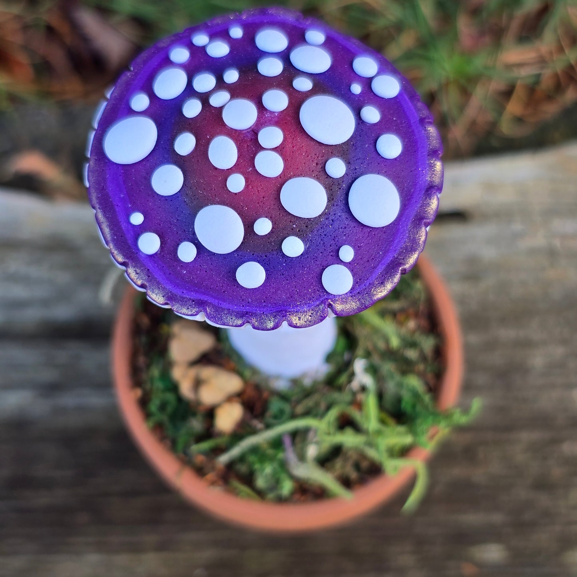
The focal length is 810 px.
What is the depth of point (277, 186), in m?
0.153
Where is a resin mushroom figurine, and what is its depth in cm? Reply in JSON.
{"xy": [264, 181], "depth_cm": 15.3}
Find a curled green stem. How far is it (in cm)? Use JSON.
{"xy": [268, 437], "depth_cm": 21.0}
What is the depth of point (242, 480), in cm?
21.4
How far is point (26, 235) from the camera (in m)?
0.248
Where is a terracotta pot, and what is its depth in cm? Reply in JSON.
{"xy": [270, 509], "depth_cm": 20.9}
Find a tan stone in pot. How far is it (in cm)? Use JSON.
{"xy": [189, 342], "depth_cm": 21.5}
